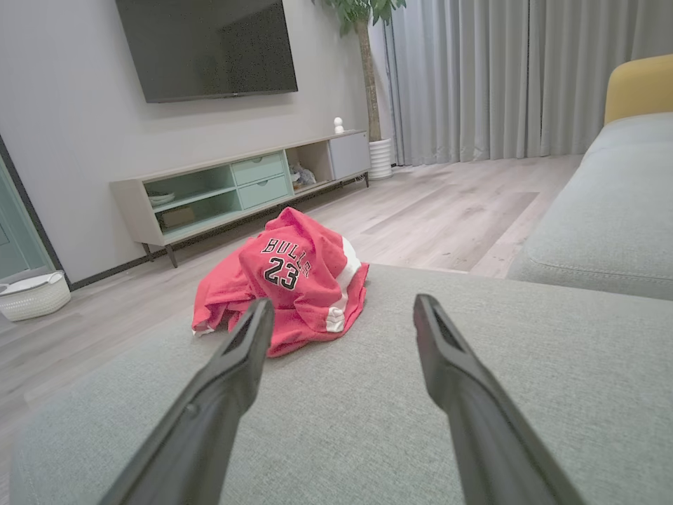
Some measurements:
1. How far is pixel <327, 392> from me, looking through this camera?
0.28 m.
2. For pixel <383, 78> and pixel <239, 102>, whose distance to the camera is larger?
Pixel <383, 78>.
3. What distance separates pixel <652, 290> from the camera?
0.45 m.
4. Pixel <369, 212> or pixel <667, 154>: which one is nearer the camera?
Pixel <667, 154>.
5. What is the depth value of pixel <628, 49>?
2.65 m.
